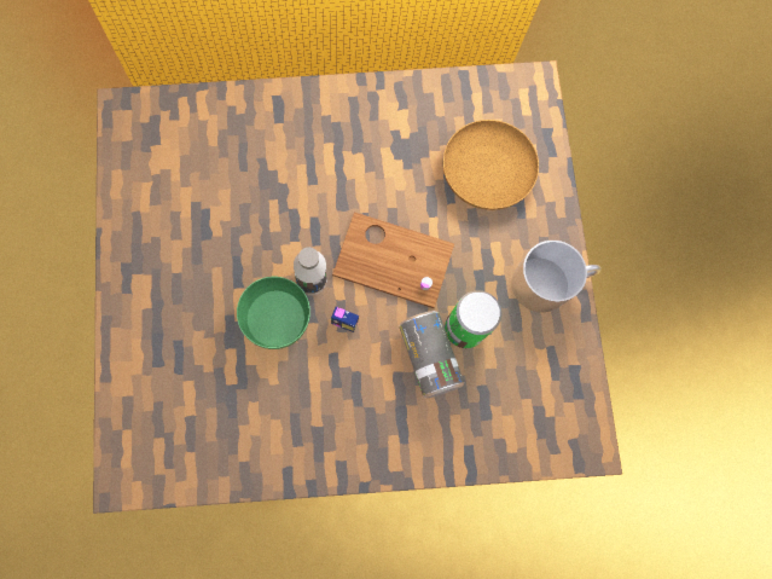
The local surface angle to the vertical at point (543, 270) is 90 deg.
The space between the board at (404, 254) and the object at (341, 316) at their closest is 2.3 inches.
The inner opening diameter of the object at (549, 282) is 3.6 inches.
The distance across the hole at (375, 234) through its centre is 1.3 inches.
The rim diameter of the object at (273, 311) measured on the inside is 4.3 inches.
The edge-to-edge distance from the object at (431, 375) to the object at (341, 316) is 2.5 inches.
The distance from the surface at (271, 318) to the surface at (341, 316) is 4.8 inches.
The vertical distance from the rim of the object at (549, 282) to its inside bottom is 3.2 inches.
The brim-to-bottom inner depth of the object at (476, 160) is 1.4 inches.
